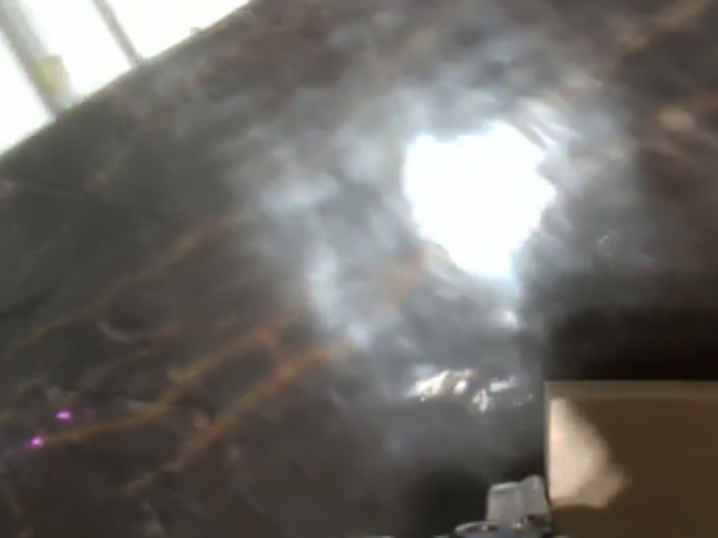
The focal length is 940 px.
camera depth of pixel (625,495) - 18 centimeters.
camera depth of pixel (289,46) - 27 centimeters.
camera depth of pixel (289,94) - 27 centimeters.
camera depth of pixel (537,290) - 26 centimeters.
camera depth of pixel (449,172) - 26 centimeters.
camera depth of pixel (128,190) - 28 centimeters.
